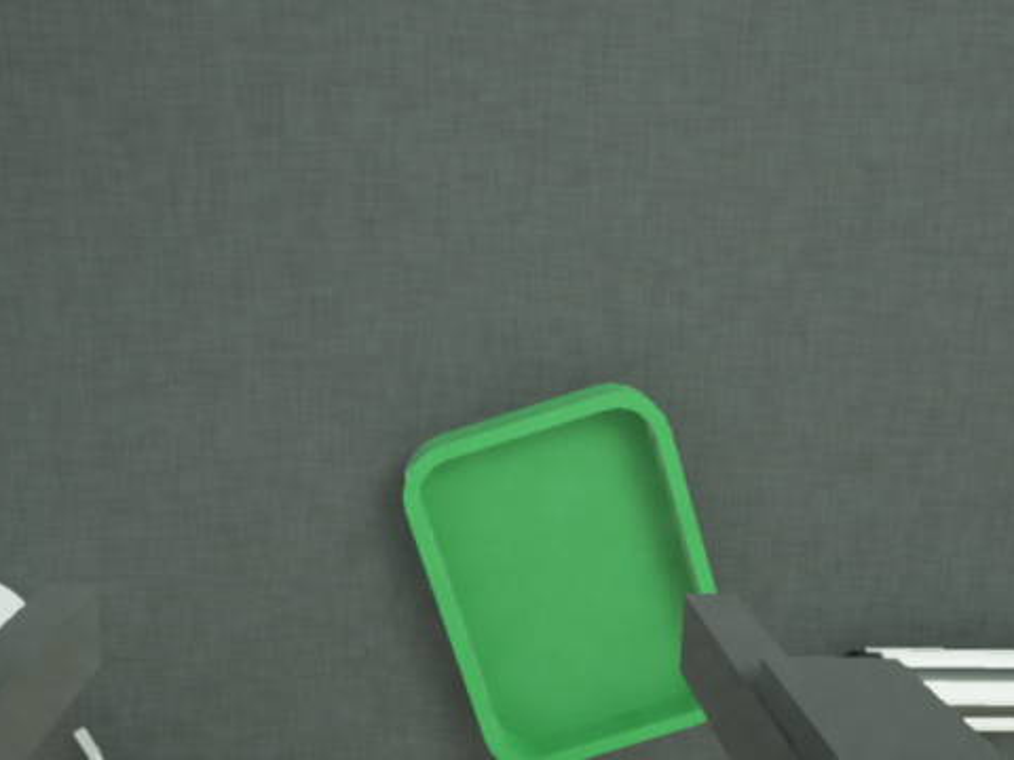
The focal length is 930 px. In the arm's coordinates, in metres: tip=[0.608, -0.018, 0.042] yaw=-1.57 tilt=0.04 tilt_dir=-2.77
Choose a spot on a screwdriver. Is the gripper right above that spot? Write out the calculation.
Screwdriver: pixel (1004, 687)
Spot straight below the gripper: (405, 429)
Gap right in the picture ≈ 0.194 m
Gap up in the picture ≈ -0.077 m
Picture right, in the arm's axes = (cos(yaw), sin(yaw)) = (cos(-1.57), sin(-1.57)) = (0.001, -1.000)
Picture up, in the arm's axes = (-sin(yaw), cos(yaw)) = (1.000, 0.001)
Move = gap right × picture right + gap up × picture up = 0.194 × (0.001, -1.000) + (-0.077) × (1.000, 0.001) = (-0.077, -0.194) m
Target = tip + move = (0.608, -0.018) + (-0.077, -0.194) = (0.531, -0.212) m
Length of the move = √((-0.077)² + (-0.194)²) = 0.209 m
Lined up (within 0.02 m)? 0.209 ≥ 0.02, so no
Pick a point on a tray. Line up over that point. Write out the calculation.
Tray: pixel (562, 571)
Spot straight below the gripper: (405, 429)
Gap right in the picture ≈ 0.053 m
Gap up in the picture ≈ -0.047 m
Picture right, in the arm's axes = (cos(yaw), sin(yaw)) = (cos(-1.57), sin(-1.57)) = (0.001, -1.000)
Picture up, in the arm's axes = (-sin(yaw), cos(yaw)) = (1.000, 0.001)
Move = gap right × picture right + gap up × picture up = 0.053 × (0.001, -1.000) + (-0.047) × (1.000, 0.001) = (-0.047, -0.053) m
Target = tip + move = (0.608, -0.018) + (-0.047, -0.053) = (0.561, -0.071) m
Length of the move = √((-0.047)² + (-0.053)²) = 0.071 m
Already lined up (within 0.02 m)? 0.071 ≥ 0.02, so no
